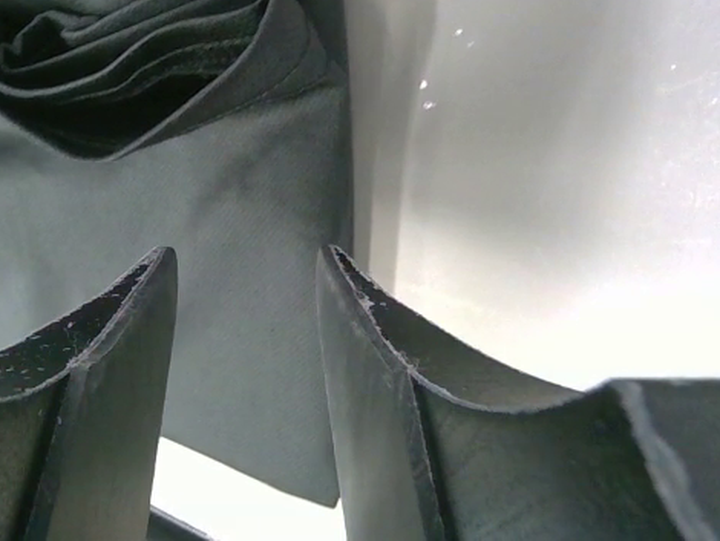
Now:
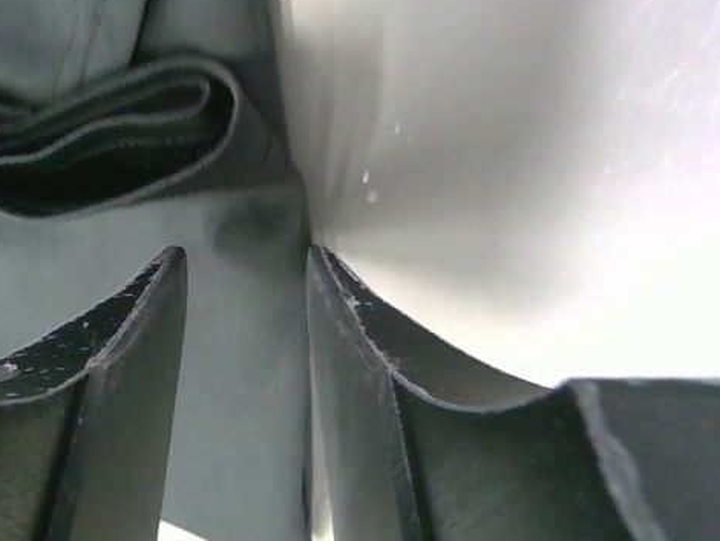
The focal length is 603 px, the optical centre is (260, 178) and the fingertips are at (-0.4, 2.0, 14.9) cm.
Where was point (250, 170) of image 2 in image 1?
[294, 73]
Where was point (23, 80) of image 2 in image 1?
out of view
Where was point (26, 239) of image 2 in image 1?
[77, 169]
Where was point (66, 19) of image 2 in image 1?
out of view
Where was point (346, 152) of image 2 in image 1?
[403, 61]
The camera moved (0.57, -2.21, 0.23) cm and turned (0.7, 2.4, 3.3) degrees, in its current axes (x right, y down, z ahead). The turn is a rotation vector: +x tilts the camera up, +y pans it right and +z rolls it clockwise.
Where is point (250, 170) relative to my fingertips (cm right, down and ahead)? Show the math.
In image 1: (294, 73)
Lens distortion: small
Corrected for the turn = (294, 73) rotated by (-0.7, -2.4, -3.3) degrees = (263, 80)
Disparity in y = 80 - 170 = -90 px
Pixels from centre = 80 - 178 = -98 px
Depth = (focal length * move down - pixels from centre * move ahead) / disparity = (603 * (-2.21) - (-98) * 0.23) / (-90) = (-1332.63 - (-22.54)) / (-90) = -1310.09 / (-90) = 14.6 cm
Right of the camera = (x - centre x) * depth / focal length = (250 - 260) * 14.6 / 603 = -0.2 cm
Down from the camera = (y - centre y) * depth / focal length = (170 - 178) * 14.6 / 603 = -0.2 cm
From the fingertips = (right, down, depth) - fingertips = (-0.2, -0.2, 14.6) - (-0.4, 2.0, 14.9) = (0.2, -2.2, -0.3) cm
Between the fingers? maybe
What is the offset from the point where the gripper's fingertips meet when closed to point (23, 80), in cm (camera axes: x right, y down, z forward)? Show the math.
In image 1: out of view, so can't triangulate
Depth by eye: about 15.6 cm
Right of the camera = (x - centre x) * depth / focal length = (23 - 260) * 15.6 / 603 = -6.1 cm
Down from the camera = (y - centre y) * depth / focal length = (80 - 178) * 15.6 / 603 = -2.5 cm
From the fingertips = (right, down, depth) - fingertips = (-6.1, -2.5, 15.6) - (-0.4, 2.0, 14.9) = (-5.7, -4.5, 0.7) cm
Between the fingers? no
